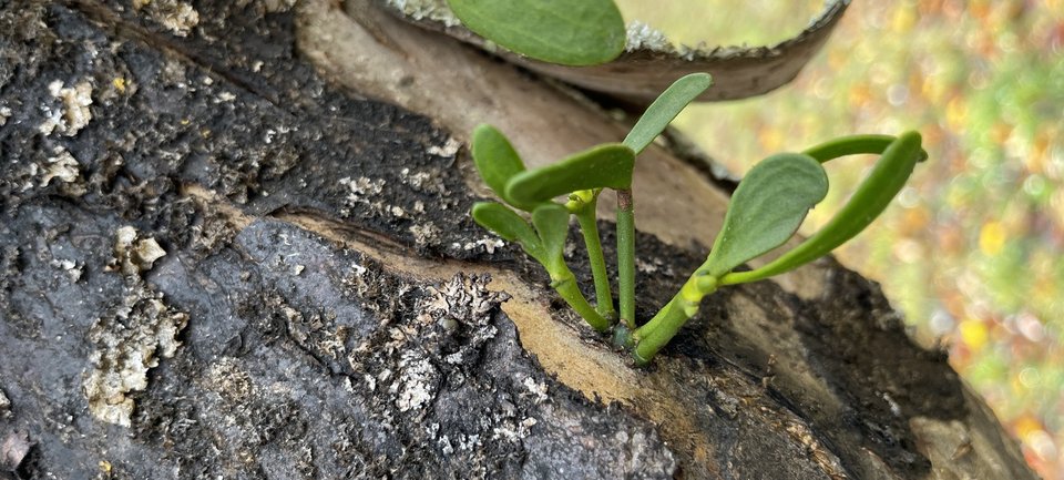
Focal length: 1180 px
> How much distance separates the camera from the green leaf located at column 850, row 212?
Close to 15.1 cm.
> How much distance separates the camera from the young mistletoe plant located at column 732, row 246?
Close to 17.1 cm.
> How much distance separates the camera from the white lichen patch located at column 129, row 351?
Close to 19.4 cm.
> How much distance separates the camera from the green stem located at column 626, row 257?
Close to 18.9 cm.
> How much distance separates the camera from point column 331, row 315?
Close to 19.4 cm.
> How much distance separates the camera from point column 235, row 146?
Close to 20.9 cm.
